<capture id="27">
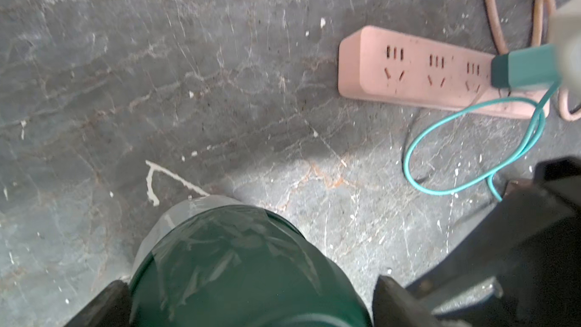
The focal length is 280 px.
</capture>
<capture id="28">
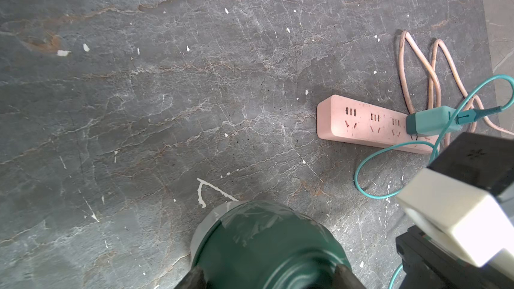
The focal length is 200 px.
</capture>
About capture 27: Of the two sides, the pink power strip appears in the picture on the right.
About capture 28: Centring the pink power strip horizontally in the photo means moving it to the left.
